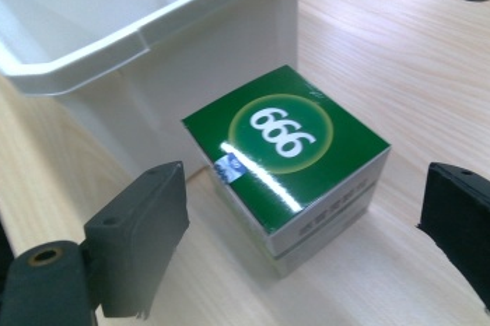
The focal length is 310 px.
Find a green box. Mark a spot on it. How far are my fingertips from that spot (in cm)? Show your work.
Where the fingertips would meet: pixel (300, 175), depth ≈ 11.2 cm
Green box: pixel (296, 157), depth ≈ 14.9 cm
Forward = object depth − fingertip depth = 14.9 − 11.2 = 3.7 cm
Right of the fingertips ≈ 0.1 cm
Down from the fingertips ≈ -0.7 cm
Total distance = √(forward² + right² + down²) = √(3.7² + 0.1² + (-0.7)²) = 3.8 cm
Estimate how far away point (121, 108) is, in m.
0.156
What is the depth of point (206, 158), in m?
0.157
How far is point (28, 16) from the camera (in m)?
0.271
